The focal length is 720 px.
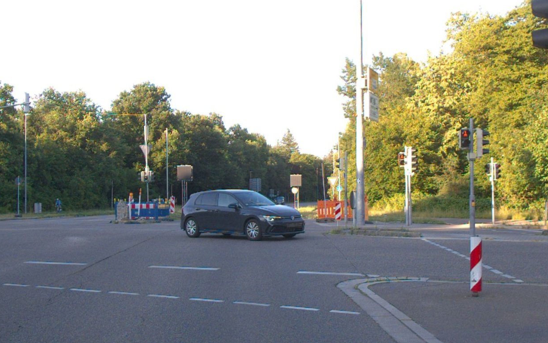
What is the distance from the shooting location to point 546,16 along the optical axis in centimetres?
658

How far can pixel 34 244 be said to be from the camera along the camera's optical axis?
20.1 m

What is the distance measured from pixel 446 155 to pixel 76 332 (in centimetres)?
5891

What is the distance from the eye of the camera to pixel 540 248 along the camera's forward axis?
1700 cm

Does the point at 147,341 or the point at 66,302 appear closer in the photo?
the point at 147,341

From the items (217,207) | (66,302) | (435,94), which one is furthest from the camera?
(435,94)

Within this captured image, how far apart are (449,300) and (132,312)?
170 inches

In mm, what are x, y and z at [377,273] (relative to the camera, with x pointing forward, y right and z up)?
(12955, 1861, -1755)

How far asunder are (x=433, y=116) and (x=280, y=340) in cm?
5780

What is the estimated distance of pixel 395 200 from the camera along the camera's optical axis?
184 ft

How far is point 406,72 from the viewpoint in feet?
254

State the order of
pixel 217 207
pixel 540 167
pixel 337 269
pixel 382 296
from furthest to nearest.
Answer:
1. pixel 540 167
2. pixel 217 207
3. pixel 337 269
4. pixel 382 296

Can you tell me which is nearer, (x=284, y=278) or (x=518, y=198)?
(x=284, y=278)

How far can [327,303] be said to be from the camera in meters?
9.59

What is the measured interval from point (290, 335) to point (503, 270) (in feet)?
23.2

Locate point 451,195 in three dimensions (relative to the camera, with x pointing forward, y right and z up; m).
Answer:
(51.90, 12.75, -1.67)

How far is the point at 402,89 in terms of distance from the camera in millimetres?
77022

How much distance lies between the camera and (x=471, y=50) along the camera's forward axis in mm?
53951

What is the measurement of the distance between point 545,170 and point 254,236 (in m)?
27.9

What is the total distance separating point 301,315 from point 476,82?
198ft

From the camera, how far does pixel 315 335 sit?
7635 mm

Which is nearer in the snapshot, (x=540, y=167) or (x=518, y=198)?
(x=540, y=167)

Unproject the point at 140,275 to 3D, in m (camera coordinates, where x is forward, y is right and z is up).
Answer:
(12.80, -2.40, -1.78)
